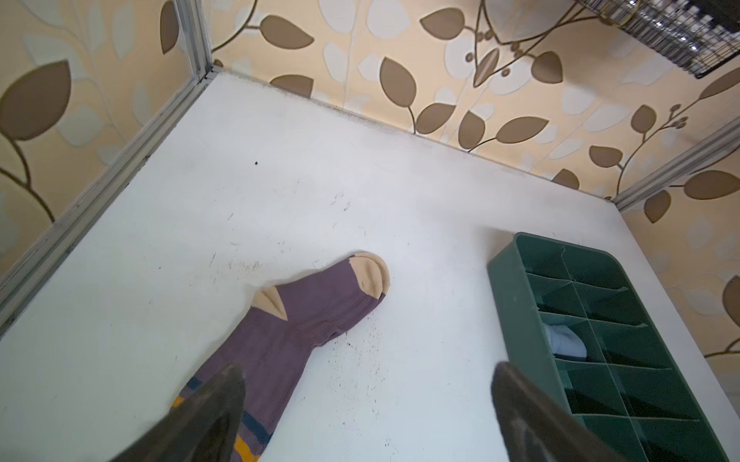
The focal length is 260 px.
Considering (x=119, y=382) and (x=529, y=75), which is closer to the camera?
(x=119, y=382)

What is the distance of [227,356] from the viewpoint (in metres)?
0.289

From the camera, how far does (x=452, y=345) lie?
1.266ft

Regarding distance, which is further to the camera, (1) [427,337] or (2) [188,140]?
(2) [188,140]

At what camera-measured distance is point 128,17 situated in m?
0.394

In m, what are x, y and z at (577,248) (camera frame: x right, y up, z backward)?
(0.372, -0.031, -0.459)

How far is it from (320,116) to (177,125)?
267mm

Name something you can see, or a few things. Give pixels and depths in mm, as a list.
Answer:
- purple ribbed sock (305,316): 335 mm

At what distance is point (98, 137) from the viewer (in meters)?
0.390

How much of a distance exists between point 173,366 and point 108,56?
42.5 cm

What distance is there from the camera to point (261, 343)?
306mm

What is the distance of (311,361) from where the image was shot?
12.71 inches

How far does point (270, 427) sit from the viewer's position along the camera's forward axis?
0.896 ft

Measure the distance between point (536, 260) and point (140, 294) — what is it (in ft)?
2.023

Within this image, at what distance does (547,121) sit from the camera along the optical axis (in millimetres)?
629

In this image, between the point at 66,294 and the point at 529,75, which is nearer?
the point at 66,294

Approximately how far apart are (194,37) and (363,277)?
580 mm

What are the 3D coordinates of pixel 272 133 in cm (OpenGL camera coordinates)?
(-19.1, 18.0, -50.6)
